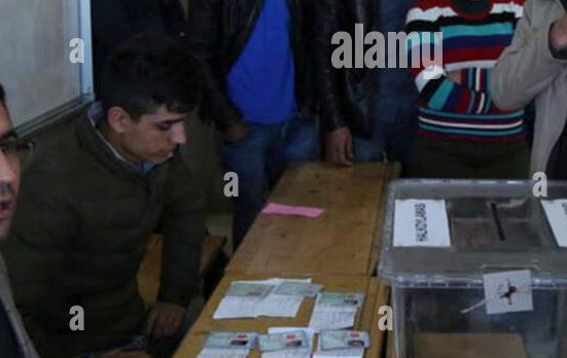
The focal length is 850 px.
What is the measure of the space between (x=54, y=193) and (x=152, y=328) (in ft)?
1.62

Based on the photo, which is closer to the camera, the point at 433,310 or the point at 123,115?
the point at 433,310

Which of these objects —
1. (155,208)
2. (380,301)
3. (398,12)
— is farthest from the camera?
(398,12)

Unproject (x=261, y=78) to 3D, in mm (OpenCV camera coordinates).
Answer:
(-77, -370, 3151)

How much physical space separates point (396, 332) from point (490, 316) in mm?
168

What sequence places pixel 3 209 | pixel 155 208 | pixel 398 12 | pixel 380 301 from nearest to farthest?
pixel 3 209, pixel 380 301, pixel 155 208, pixel 398 12

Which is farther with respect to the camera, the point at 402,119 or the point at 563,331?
the point at 402,119

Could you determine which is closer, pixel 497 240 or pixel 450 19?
pixel 497 240

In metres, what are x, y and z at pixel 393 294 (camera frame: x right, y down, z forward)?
(0.19, 0.20, 1.50)

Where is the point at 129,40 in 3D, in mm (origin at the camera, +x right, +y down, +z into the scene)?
(-364, -331, 2067)

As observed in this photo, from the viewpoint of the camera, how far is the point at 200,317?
1.73 meters

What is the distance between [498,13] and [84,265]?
1.37 metres

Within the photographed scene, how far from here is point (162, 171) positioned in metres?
2.23

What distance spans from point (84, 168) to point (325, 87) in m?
1.20

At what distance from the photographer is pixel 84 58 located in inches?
121

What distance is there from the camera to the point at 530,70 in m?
1.83

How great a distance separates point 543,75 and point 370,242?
59cm

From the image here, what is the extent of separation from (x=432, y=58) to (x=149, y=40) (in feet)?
2.93

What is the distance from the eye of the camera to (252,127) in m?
3.17

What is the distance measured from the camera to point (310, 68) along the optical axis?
3196 mm

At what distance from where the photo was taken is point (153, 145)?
203 centimetres

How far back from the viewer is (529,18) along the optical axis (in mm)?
1951

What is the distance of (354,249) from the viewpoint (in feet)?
6.75
